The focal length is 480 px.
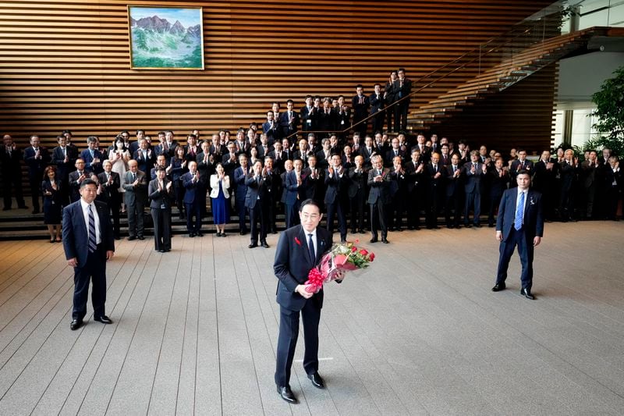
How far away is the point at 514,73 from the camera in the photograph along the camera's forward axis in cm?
1292

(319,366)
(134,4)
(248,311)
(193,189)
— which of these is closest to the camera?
(319,366)

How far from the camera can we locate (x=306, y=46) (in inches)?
552

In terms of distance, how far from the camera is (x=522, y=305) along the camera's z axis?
5789mm

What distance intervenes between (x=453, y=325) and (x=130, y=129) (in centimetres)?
1110

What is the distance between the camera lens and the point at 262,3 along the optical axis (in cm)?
1362

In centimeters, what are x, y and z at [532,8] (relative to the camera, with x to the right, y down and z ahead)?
(679, -613, 1487)

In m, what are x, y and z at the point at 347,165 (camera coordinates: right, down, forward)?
(0.76, -0.91, 10.39)

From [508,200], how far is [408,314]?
2.01m

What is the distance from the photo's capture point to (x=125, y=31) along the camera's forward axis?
12.9m

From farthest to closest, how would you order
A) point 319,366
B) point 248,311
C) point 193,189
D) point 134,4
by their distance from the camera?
point 134,4, point 193,189, point 248,311, point 319,366

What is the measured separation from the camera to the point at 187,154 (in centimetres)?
1078

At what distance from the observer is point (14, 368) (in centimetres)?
423

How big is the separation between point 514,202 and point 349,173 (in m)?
4.47

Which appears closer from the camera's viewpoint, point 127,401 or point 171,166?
point 127,401

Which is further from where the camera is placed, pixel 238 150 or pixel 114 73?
pixel 114 73

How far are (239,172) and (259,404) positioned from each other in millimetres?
6639

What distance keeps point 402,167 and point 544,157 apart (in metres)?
3.59

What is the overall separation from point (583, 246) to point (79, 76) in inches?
500

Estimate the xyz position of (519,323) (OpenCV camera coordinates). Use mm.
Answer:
(2245, 1251, 5227)

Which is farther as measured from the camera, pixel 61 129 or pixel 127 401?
pixel 61 129

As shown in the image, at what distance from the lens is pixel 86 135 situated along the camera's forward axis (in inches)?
520

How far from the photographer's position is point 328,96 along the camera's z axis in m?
14.1
